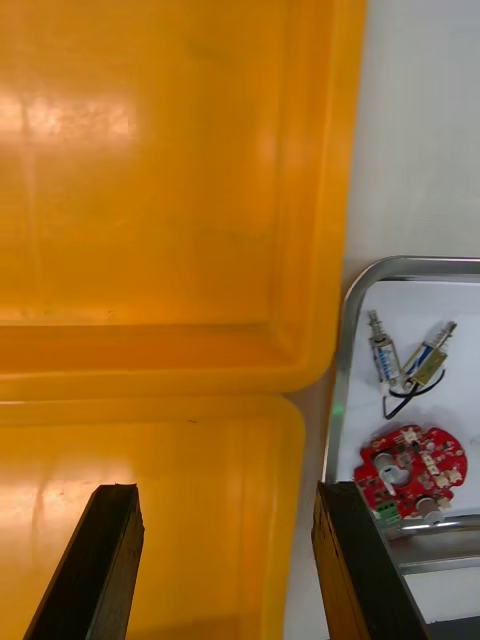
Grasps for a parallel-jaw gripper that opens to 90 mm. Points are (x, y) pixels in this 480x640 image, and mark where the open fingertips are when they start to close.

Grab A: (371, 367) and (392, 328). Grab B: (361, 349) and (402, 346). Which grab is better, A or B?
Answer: B

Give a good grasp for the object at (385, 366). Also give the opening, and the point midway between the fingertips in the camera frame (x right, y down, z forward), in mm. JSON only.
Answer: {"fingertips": [[357, 364], [403, 340]], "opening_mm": 39, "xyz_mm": [112, 31, 292]}

